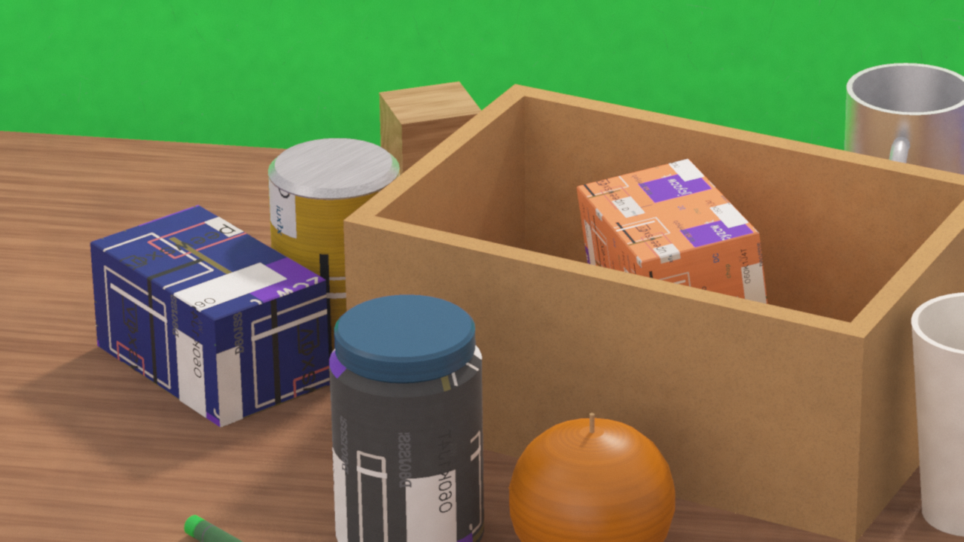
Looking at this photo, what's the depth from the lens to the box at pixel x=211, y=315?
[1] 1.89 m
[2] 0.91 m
[1]
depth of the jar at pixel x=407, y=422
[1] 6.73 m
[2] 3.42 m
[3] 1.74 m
[3]
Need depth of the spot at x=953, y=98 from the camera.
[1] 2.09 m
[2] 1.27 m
[1]
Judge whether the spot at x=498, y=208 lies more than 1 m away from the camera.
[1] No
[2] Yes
[2]
